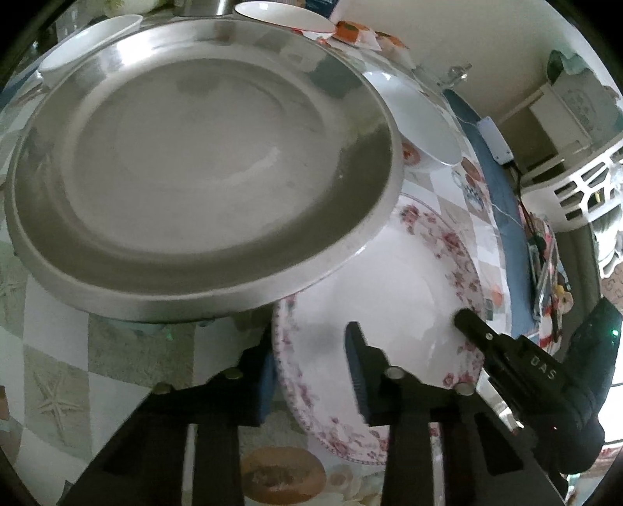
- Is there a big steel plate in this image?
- yes
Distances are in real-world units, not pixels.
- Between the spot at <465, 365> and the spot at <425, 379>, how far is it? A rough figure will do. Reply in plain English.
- Best guess: 0.04 m.
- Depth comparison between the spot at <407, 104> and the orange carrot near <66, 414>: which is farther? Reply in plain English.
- I'd need a view that shows the orange carrot, and this one doesn't.
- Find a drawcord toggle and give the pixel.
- I'd need a view that shows the drawcord toggle, and this one doesn't.
